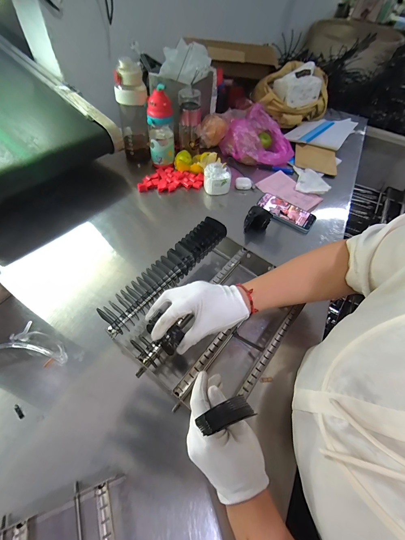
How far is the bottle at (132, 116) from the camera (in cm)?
74.1
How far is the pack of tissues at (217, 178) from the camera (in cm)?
73.4
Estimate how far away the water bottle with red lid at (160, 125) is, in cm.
73.8
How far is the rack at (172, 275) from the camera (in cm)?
45.0
